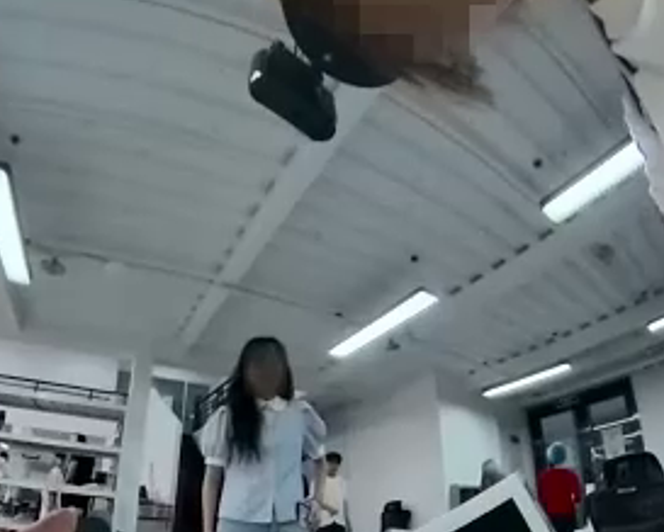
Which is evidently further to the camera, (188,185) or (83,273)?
(83,273)

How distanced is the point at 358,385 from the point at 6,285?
469.2cm

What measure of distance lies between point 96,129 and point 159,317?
85.41 inches

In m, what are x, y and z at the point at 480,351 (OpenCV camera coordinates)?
(1.910, 0.974, 4.768)

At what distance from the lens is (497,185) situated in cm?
268.6

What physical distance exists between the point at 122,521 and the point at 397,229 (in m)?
3.43

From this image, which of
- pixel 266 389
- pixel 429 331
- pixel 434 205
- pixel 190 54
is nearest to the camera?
pixel 266 389

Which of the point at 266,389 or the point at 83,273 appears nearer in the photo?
the point at 266,389

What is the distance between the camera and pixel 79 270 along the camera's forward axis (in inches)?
108.48

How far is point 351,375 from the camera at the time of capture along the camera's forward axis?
5061mm

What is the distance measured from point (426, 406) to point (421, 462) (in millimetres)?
743

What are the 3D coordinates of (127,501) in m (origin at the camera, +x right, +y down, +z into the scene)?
(-1.777, 2.102, 2.485)

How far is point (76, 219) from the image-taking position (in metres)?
2.35

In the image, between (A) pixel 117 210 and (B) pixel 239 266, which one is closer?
(A) pixel 117 210

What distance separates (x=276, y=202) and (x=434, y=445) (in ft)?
12.45

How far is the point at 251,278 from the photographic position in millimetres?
3243

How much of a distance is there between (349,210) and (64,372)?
18.416 feet

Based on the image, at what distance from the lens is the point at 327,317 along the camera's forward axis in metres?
3.87

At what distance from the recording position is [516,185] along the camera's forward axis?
269.2cm

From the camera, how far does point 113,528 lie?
2253 millimetres

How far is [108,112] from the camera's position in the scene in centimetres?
184.6

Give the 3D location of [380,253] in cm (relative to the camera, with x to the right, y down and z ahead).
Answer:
(38.8, -10.0, 316.6)

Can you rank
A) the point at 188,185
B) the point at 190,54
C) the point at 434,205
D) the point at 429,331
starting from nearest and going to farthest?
the point at 190,54, the point at 188,185, the point at 434,205, the point at 429,331
